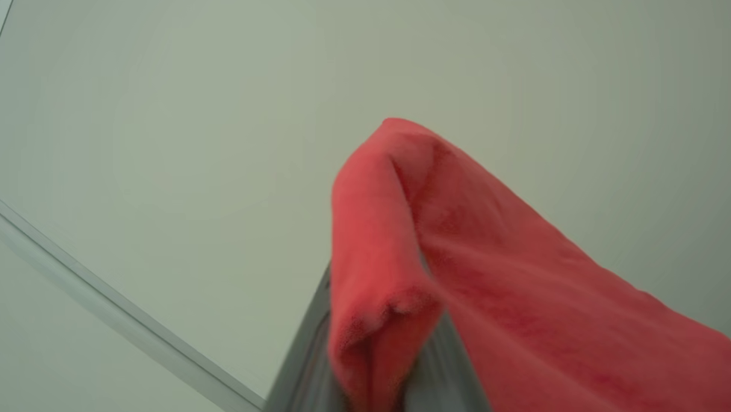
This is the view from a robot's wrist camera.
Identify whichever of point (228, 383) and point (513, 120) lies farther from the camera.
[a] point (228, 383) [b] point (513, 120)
a
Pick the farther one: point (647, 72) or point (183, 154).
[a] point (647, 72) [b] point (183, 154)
b
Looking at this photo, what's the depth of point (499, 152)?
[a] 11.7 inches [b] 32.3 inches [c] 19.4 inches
c
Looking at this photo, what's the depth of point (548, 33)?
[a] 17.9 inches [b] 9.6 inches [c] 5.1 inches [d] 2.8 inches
a
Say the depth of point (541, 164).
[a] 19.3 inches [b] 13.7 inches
a
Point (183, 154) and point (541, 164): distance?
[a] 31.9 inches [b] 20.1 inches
b
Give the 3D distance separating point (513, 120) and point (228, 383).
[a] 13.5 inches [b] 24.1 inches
b
